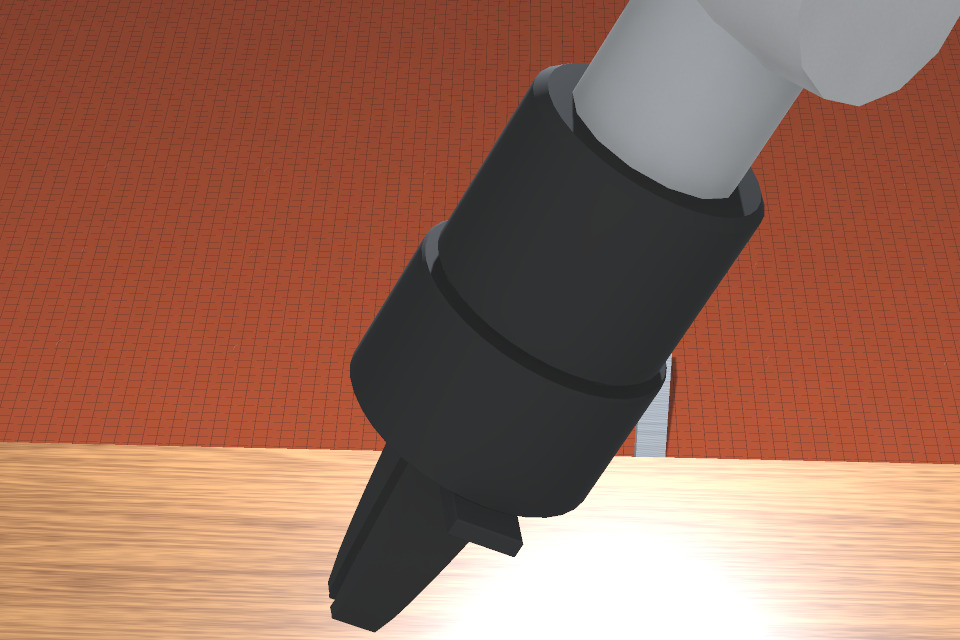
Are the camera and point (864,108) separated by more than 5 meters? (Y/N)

N

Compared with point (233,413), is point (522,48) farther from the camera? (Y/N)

Y

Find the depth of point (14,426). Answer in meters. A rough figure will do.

~2.9 meters

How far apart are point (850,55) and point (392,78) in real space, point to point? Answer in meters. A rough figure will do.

~2.9 meters

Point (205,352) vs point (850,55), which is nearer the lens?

Point (850,55)

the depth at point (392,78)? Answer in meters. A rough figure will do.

~3.6 meters

